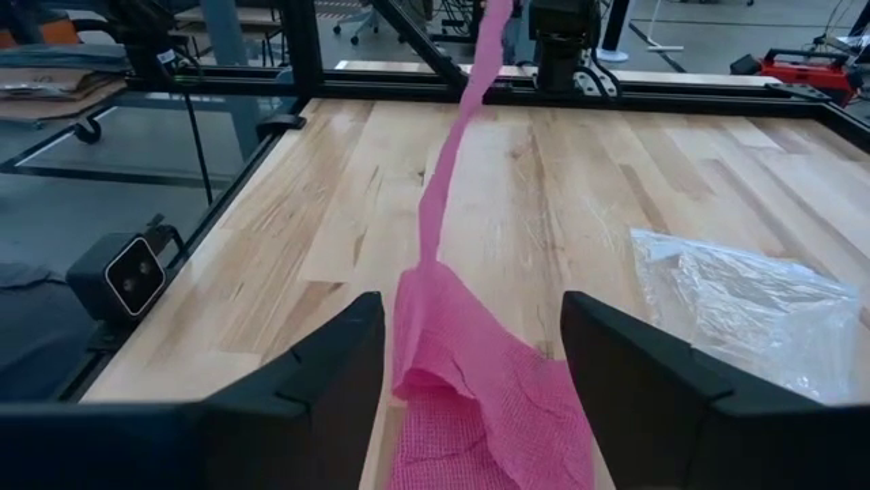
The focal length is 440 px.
Operator: Does aligning the hand with the long pink fabric bandage involve moving right?
a: Yes
b: No
Robot: a
Operator: How far forward is the long pink fabric bandage, measured from the fingertips along where the gripper points?
a: 9.8 cm
b: 6.2 cm
c: 15.7 cm
Robot: a
Operator: To aim straight at the long pink fabric bandage, how far up or down in the gripper's own frame should the gripper travel?
a: up 13.3 cm
b: down 13.3 cm
Robot: b
